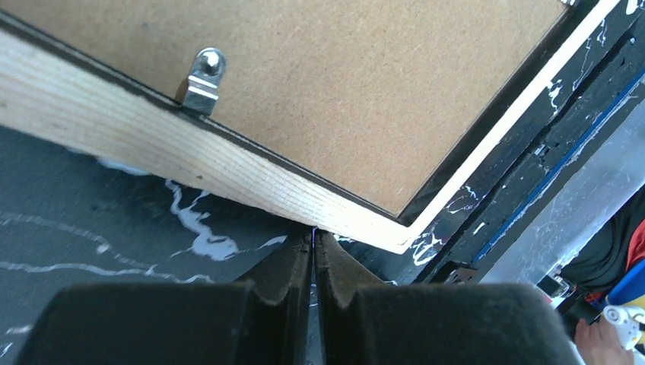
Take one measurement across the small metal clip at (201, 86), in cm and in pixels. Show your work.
Actual span ≈ 1.8 cm
Opposite edges: (191, 110), (217, 50)
Span in the image = √((217 - 191)² + (110 - 50)²) = 65 px
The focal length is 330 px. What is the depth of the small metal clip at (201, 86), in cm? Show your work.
Depth = focal length · actual span / span in the image = 330 · 1.8 / 65 = 9.1 cm
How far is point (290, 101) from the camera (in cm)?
11.0
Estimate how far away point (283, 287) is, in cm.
7.4
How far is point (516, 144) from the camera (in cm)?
22.1
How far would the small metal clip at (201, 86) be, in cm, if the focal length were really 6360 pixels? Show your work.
Depth = focal length · actual span / span in the image = 6360 · 1.8 / 65 = 176.1 cm
